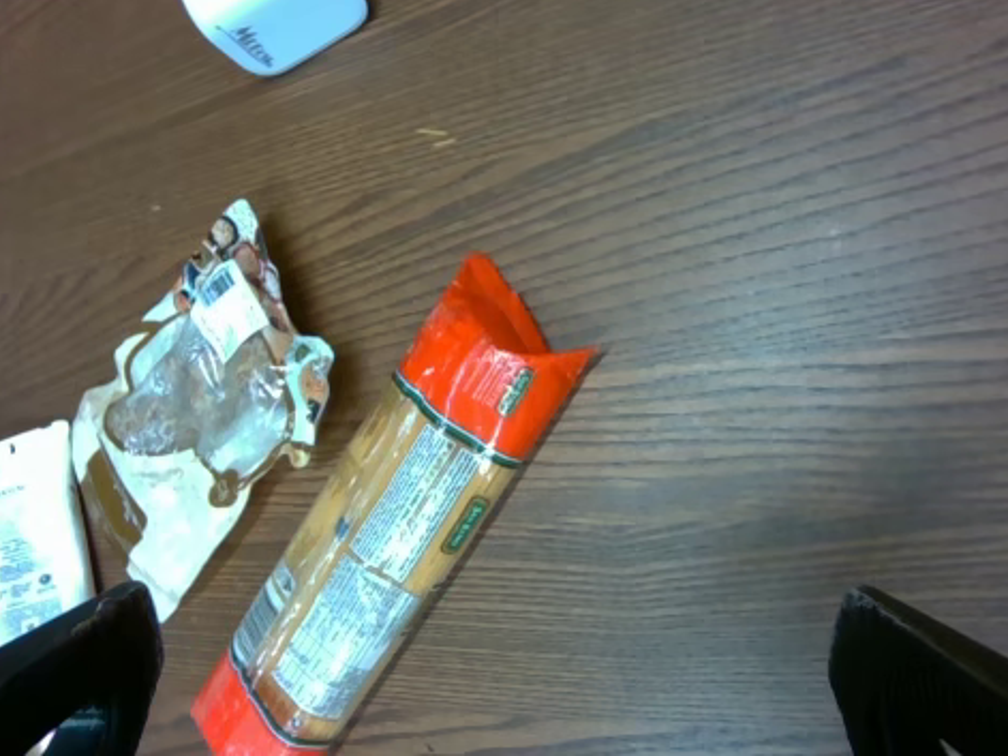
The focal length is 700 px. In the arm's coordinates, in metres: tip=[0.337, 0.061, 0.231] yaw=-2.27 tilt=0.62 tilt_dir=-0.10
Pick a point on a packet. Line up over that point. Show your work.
Packet: pixel (210, 403)
Spot straight below the gripper: (689, 478)
Gap right in the image ≈ -0.263 m
Gap up in the image ≈ 0.033 m
Image right, in the arm's axes = (cos(yaw), sin(yaw)) = (cos(-2.27), sin(-2.27)) = (-0.644, -0.765)
Image up, in the arm's axes = (-sin(yaw), cos(yaw)) = (0.765, -0.644)
Move = gap right · image right + gap up · image up = -0.263 · (-0.644, -0.765) + 0.033 · (0.765, -0.644) = (0.195, 0.180) m
Goal = tip + move = (0.337, 0.061) + (0.195, 0.180) = (0.532, 0.241) m
Distance to move = √(0.195² + 0.180²) = 0.265 m
Already lined up (within 0.02 m)? 0.265 ≥ 0.02, so no
